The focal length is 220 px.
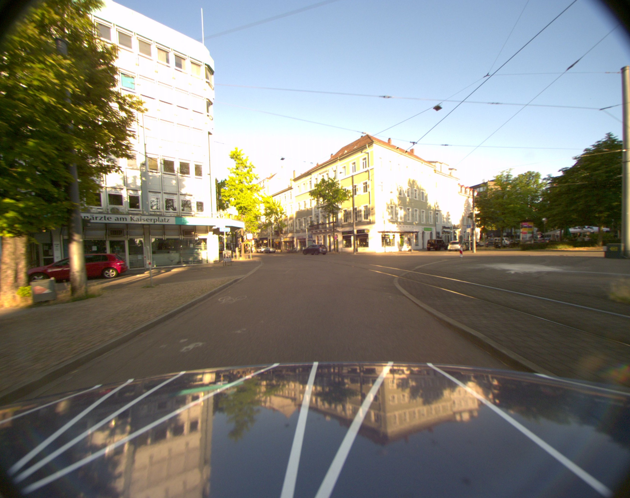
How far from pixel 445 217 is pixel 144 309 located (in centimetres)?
5607

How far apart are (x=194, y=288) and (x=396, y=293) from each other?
26.1 ft

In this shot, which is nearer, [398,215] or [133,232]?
[133,232]

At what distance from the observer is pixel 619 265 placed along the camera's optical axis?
1155cm

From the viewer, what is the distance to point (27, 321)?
5.51 metres

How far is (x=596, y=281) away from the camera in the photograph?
26.7ft

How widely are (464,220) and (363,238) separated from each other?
101 ft

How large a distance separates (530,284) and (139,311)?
1291 centimetres

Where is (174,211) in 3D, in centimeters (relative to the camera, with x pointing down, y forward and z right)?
(-401, 2207, -1410)

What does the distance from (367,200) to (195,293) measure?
1254 inches

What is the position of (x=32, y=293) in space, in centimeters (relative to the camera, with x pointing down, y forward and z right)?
(119, 622, -798)

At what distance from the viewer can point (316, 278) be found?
11.4 m

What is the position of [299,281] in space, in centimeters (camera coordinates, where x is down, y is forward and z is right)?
(137, 1015, -76)

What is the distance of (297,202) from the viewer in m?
52.1

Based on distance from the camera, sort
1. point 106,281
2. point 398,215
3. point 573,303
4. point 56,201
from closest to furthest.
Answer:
point 573,303 → point 56,201 → point 106,281 → point 398,215

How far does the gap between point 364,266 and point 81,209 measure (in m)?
14.3

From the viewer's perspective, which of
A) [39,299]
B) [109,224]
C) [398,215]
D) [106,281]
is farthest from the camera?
[398,215]

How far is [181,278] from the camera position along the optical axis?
12384mm

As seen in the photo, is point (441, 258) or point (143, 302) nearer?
point (143, 302)

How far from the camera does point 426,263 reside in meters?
15.7

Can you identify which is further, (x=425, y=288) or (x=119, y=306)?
(x=425, y=288)

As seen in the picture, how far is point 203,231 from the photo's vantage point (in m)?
20.4

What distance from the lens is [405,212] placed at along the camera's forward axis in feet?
130
